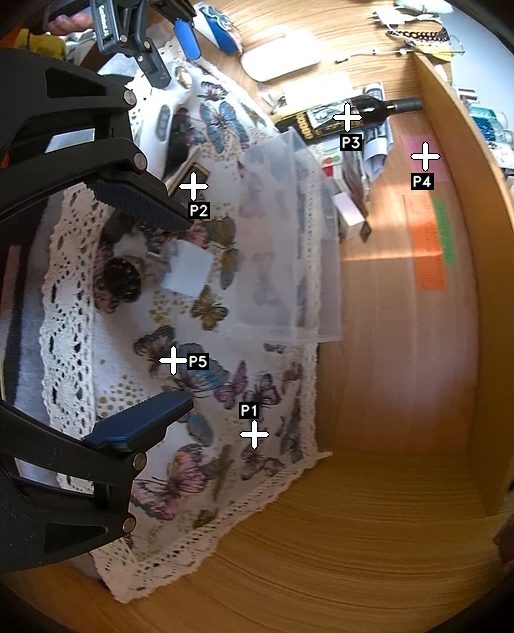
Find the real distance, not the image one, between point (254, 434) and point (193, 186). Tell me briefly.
In the real scene, point (254, 434) and point (193, 186) are separated by 28 centimetres, point to point.
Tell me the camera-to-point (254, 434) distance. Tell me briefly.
Point (254, 434) is at a depth of 28 centimetres.
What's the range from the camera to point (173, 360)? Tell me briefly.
Looking through the camera, point (173, 360) is about 19 centimetres away.
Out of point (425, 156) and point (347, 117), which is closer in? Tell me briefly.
Depth-wise, of point (425, 156) and point (347, 117), the nearer is point (347, 117).
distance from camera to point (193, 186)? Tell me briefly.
Point (193, 186) has a depth from the camera of 19 centimetres.
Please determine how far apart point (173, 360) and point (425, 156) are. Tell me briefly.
Measured in 3D, the distance from point (173, 360) to point (425, 156) is 61 centimetres.
